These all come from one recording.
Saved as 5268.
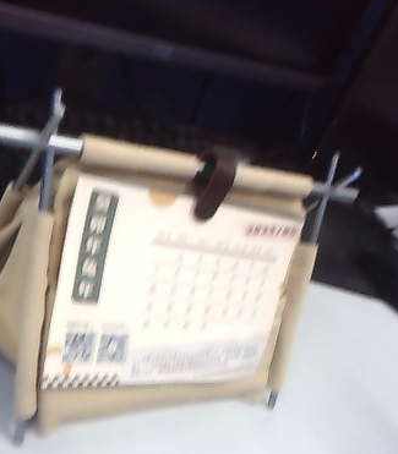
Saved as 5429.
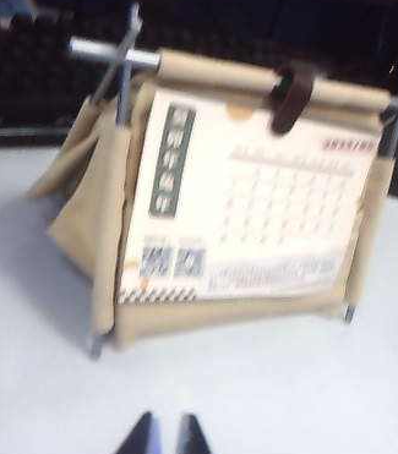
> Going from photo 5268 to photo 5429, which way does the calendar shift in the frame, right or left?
right
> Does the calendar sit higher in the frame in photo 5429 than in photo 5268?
yes
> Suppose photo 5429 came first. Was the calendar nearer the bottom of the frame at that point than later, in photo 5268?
no
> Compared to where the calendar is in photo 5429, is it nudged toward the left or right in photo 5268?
left
